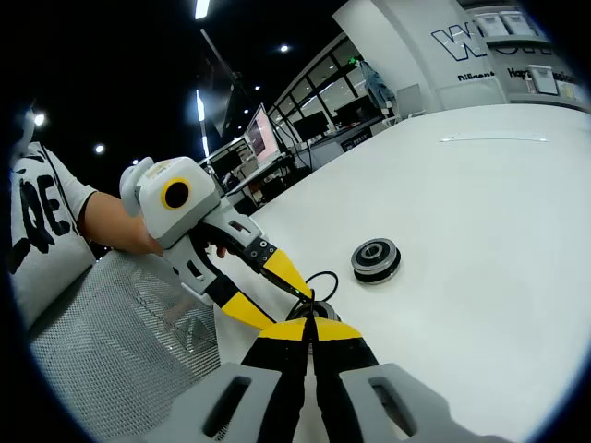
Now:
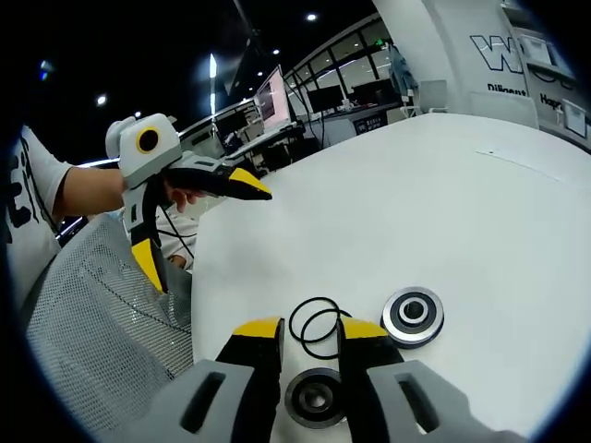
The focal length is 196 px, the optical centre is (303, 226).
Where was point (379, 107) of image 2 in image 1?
[362, 125]
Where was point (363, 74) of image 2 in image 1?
[343, 95]
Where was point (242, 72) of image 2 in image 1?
[230, 113]
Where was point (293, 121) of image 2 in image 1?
[282, 152]
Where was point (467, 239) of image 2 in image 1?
[423, 205]
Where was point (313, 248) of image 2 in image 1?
[306, 241]
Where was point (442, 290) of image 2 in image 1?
[402, 241]
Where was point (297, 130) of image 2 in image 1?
[288, 160]
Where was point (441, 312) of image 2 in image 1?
[395, 248]
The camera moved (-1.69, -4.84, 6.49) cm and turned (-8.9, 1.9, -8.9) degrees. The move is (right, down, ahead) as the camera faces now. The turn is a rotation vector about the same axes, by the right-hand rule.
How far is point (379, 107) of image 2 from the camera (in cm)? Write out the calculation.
Match in image 1: (362, 125)
Lens distortion: too large to triangulate
Estimated depth ≈ 165.2 cm
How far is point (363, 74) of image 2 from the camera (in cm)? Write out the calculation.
Match in image 1: (343, 95)
Lens distortion: too large to triangulate
Estimated depth ≈ 252.5 cm
